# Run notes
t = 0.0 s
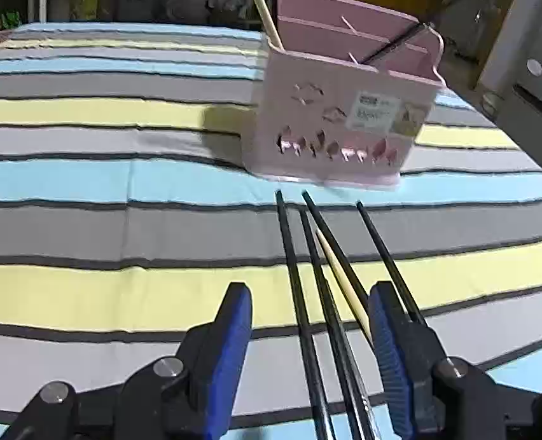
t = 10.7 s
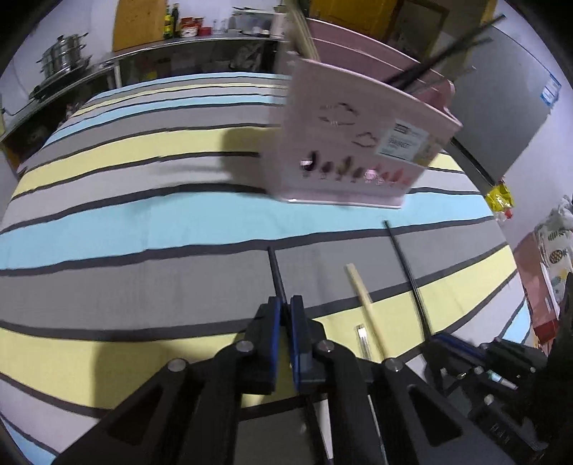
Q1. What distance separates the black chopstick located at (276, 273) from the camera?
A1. about 13.8 centimeters

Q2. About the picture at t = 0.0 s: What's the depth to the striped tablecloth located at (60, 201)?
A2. about 25.7 centimeters

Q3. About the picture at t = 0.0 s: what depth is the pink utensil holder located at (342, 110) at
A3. about 28.8 centimeters

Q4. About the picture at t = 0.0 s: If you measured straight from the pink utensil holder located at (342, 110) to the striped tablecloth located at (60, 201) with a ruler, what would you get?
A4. about 22.3 centimeters

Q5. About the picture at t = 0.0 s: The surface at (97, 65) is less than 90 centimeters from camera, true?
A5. yep

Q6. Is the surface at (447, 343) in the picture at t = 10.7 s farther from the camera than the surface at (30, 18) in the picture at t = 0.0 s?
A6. nope

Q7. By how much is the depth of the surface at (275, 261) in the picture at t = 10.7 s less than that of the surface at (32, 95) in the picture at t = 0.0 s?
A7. 19.8 centimeters

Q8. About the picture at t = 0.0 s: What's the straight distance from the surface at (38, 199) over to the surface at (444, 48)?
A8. about 389.4 centimeters

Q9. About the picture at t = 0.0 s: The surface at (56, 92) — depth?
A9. about 35.0 centimeters

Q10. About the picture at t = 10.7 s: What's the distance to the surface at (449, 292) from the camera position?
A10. about 16.0 centimeters

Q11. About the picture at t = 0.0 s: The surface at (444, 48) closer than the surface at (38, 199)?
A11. nope

